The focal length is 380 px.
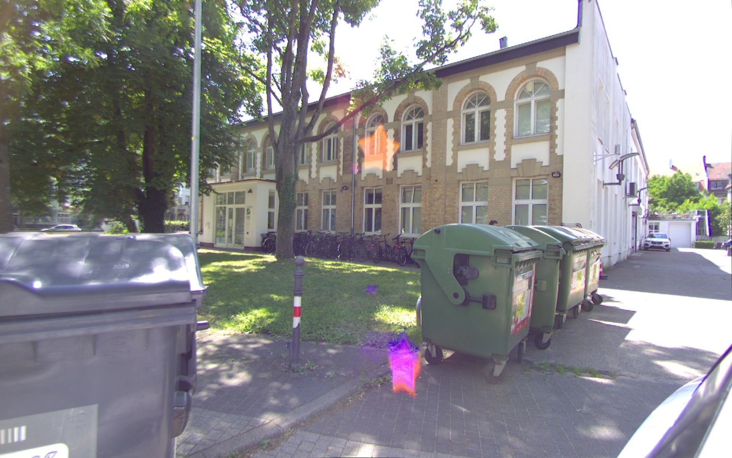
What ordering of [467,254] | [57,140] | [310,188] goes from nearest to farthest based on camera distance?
[467,254]
[57,140]
[310,188]

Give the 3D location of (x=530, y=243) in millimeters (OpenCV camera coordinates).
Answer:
(1757, 190, 3914)

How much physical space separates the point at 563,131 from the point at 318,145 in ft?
38.6

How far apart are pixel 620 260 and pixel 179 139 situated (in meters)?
21.0

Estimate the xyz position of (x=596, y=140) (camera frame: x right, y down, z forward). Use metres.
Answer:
(7.81, -2.69, 12.56)

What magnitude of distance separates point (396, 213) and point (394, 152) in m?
2.63

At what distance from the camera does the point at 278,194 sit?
13.2 m

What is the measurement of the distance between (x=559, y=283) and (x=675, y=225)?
6540 cm

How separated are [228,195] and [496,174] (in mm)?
17355

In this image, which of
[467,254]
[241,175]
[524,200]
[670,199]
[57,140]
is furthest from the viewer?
[670,199]

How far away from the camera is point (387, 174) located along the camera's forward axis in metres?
17.3

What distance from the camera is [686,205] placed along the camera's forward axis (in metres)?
62.9

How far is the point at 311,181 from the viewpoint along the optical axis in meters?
20.5

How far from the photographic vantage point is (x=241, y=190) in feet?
69.9

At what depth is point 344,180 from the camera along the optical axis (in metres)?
18.7

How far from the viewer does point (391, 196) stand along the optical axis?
56.0 feet

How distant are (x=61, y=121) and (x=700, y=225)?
3311 inches

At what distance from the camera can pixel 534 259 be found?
3957 millimetres

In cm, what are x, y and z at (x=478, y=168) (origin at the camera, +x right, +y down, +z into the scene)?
(449, -209, 1451)

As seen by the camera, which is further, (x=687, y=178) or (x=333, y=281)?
(x=687, y=178)

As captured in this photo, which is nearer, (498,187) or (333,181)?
(498,187)

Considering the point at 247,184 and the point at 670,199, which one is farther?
the point at 670,199

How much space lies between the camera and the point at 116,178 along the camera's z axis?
13563mm
